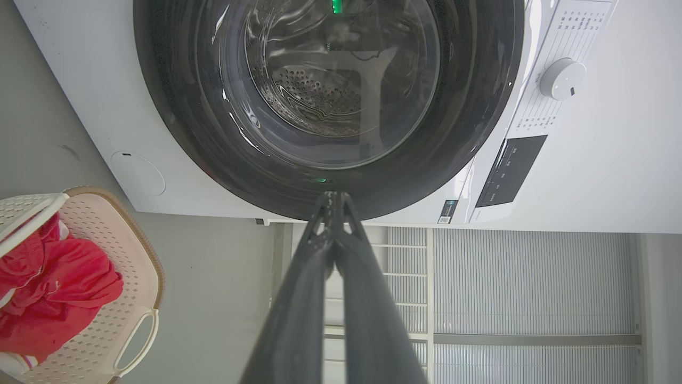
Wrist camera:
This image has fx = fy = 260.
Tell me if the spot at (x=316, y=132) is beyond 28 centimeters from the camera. yes
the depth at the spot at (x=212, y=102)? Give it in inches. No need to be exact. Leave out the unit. 15
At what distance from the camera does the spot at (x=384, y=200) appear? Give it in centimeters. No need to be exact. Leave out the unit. 47
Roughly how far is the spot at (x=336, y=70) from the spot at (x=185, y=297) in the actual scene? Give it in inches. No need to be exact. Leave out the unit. 31
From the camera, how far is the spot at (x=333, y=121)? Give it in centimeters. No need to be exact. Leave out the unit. 47
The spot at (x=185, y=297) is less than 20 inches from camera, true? no
